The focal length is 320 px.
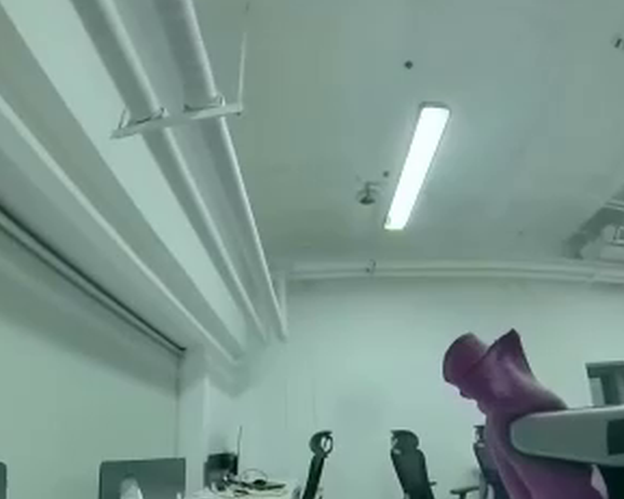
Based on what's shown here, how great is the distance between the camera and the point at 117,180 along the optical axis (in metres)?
1.159

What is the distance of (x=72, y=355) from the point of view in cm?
110.2

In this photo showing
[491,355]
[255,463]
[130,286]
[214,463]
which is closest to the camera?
[491,355]

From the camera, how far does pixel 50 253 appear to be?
1.063 m

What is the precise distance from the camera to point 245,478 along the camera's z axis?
1984mm

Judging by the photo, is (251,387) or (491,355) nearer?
(491,355)

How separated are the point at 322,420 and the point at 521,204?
303.0cm

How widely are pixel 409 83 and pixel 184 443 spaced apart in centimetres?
294.9

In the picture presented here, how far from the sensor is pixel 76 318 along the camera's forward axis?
3.862ft

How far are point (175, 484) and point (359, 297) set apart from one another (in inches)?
104.70

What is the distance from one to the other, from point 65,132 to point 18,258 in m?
0.453

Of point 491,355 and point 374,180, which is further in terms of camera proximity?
point 374,180

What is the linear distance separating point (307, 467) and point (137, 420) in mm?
1806

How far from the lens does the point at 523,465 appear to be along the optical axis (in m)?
0.154

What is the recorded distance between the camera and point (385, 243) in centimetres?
368.3

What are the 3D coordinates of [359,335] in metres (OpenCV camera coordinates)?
(0.502, 0.874, 3.282)

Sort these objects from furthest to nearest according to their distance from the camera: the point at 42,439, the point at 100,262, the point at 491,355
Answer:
the point at 100,262
the point at 42,439
the point at 491,355

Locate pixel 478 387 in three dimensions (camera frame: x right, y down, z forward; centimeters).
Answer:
(10.6, 8.0, 17.9)

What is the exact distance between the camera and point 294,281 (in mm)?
3620

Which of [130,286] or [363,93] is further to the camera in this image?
[363,93]

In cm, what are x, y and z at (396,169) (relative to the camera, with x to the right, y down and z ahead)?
(72.1, -70.8, 291.6)

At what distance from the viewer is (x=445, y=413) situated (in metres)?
2.812

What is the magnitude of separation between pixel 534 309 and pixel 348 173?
8.845ft
